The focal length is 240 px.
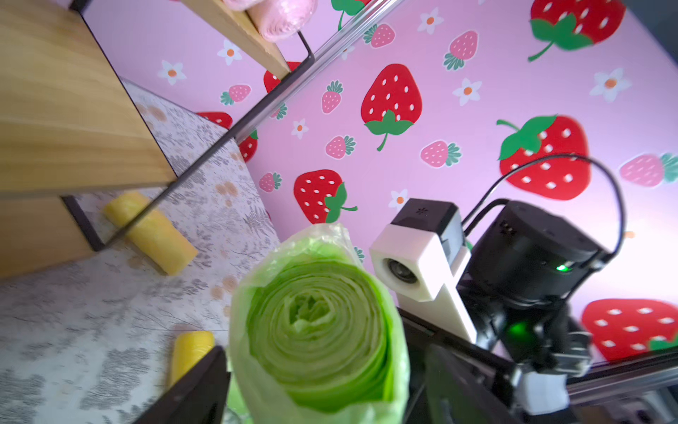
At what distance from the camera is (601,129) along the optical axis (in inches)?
19.75

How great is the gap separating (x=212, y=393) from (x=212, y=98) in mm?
755

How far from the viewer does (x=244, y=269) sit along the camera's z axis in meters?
0.534

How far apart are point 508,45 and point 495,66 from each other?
0.157ft

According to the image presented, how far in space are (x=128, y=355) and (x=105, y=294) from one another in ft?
0.261

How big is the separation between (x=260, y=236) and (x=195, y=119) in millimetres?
353

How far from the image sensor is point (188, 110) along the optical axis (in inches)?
25.56

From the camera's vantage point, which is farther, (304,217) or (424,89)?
(304,217)

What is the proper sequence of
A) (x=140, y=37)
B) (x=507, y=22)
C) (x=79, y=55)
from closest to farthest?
1. (x=79, y=55)
2. (x=140, y=37)
3. (x=507, y=22)

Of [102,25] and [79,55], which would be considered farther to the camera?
[102,25]

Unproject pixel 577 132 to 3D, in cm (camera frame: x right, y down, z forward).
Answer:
(53.8, -17.9, 51.6)

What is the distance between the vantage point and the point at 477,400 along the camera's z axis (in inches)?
2.70

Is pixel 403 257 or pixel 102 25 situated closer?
pixel 403 257

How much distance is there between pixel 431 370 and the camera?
0.091 metres

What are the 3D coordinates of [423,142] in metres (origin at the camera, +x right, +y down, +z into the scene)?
(0.247, -0.193, 0.629)

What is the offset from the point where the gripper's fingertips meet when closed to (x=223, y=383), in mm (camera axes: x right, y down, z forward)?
(-37, 2, -14)

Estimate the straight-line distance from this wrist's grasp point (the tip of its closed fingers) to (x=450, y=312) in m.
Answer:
0.091

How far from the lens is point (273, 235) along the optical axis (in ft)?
2.317

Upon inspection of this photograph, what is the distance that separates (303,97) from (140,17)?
1.346ft

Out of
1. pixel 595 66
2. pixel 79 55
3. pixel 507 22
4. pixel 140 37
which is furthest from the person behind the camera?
pixel 507 22

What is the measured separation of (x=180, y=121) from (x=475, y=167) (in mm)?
746

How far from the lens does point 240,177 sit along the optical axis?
70.4 cm

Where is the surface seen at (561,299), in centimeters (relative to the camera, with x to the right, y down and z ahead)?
(17.0, 5.4, 17.3)

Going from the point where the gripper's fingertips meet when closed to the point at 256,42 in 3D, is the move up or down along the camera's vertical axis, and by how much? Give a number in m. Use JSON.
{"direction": "up", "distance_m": 0.164}

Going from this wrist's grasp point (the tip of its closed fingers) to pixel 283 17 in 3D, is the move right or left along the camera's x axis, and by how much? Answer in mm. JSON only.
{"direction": "left", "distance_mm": 34}

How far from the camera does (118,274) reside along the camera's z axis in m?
0.333

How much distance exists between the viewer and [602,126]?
501mm
